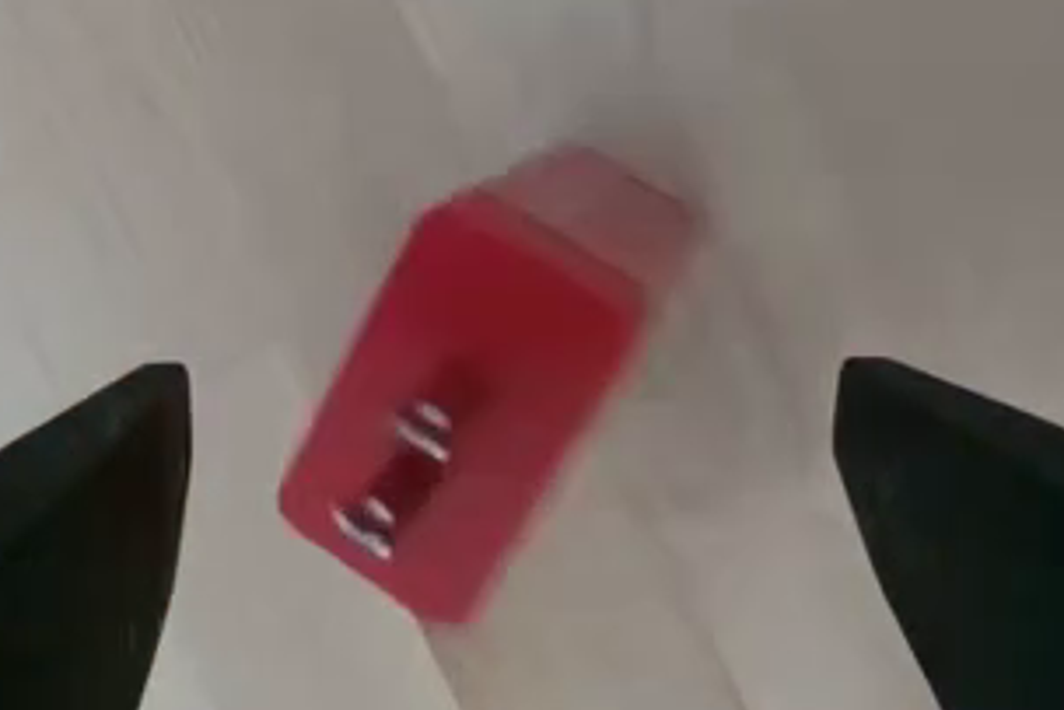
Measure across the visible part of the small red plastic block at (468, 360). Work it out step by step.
True size ≈ 2.7 cm
Edges: (371, 302), (587, 431)
Size in pixels = sqrt((587 - 371)^2 + (431 - 302)^2) = 252 px
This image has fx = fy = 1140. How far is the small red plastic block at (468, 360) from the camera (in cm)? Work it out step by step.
Depth = focal length * true size / size in pixels = 1140 * 2.7 / 252 = 12.2 cm
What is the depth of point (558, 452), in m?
0.12
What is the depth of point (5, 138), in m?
0.21
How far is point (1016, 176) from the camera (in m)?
0.15
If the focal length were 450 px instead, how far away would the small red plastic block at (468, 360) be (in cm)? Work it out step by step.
Depth = focal length * true size / size in pixels = 450 * 2.7 / 252 = 4.8 cm
